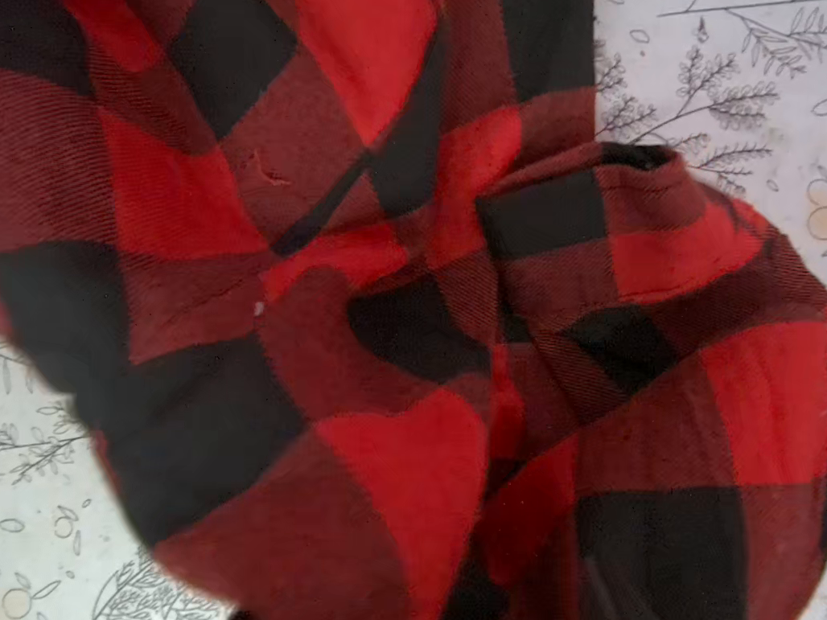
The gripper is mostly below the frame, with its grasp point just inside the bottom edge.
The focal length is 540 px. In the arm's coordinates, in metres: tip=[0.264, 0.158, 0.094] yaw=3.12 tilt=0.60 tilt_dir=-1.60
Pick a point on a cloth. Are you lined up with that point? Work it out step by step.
Cloth: pixel (339, 132)
Going straight down, the gripper lands at: (432, 482)
Offset right in the picture ≈ -0.025 m
Offset up in the picture ≈ 0.094 m
Picture right, in the arm's axes = (cos(yaw), sin(yaw)) = (cos(3.12), sin(3.12)) = (-1.000, 0.022)
Picture up, in the arm's axes = (-sin(yaw), cos(yaw)) = (-0.022, -1.000)
Move = offset right · picture right + offset up · picture up = -0.025 · (-1.000, 0.022) + 0.094 · (-0.022, -1.000) = (0.023, -0.095) m
Goal = tip + move = (0.264, 0.158) + (0.023, -0.095) = (0.287, 0.063) m
Distance to move = √(0.023² + (-0.095)²) = 0.098 m
Lined up (within 0.02 m)? 0.098 ≥ 0.02, so no
